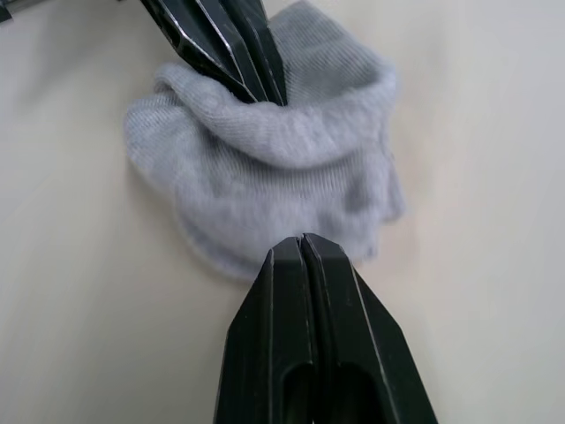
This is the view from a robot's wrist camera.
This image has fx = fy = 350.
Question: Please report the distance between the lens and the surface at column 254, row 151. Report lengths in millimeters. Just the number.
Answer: 105

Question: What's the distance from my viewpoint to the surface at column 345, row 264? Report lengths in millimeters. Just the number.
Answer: 73

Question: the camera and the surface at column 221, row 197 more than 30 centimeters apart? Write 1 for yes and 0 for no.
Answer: 0

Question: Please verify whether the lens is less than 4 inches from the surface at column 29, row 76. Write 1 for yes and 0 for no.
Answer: 0

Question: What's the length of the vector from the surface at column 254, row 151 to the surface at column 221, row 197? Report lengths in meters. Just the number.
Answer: 0.017

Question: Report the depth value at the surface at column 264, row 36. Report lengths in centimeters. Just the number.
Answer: 11.6

